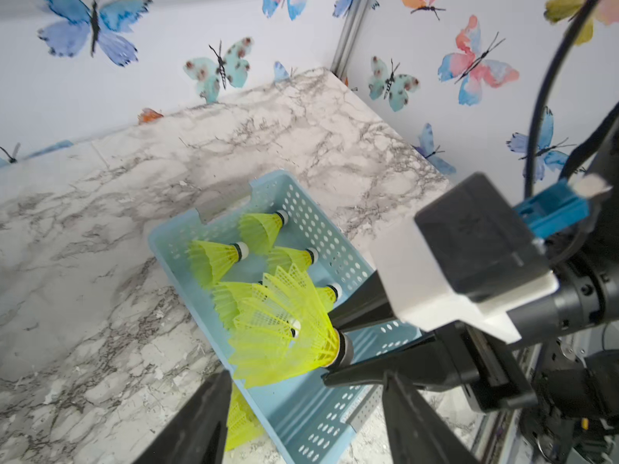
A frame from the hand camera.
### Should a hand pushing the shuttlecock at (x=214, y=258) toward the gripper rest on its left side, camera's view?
yes

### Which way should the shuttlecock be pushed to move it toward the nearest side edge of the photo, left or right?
left

